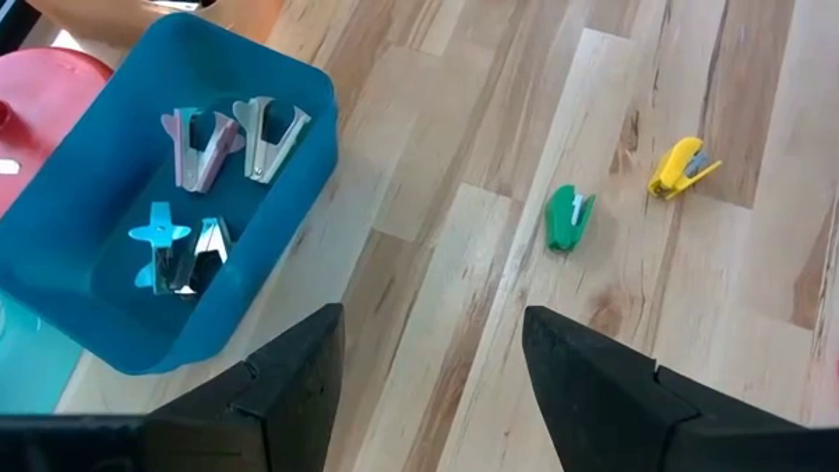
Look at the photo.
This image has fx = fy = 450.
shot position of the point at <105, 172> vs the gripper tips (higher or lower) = higher
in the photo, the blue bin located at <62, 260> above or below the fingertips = above
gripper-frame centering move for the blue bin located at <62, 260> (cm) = 22.0 to the left, then 4.3 down
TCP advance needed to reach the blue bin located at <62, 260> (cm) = 16.5
